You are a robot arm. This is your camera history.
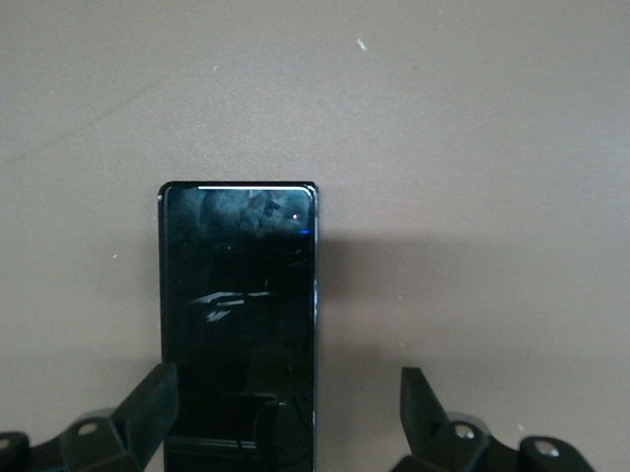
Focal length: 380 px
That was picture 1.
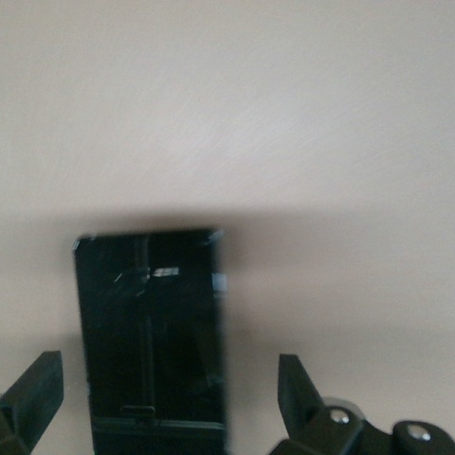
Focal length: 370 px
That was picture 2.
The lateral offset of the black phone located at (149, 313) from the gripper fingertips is 1.3 cm to the left.
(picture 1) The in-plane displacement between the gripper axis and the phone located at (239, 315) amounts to 2.4 cm to the left and 2.4 cm up.
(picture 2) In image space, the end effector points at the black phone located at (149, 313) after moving up.
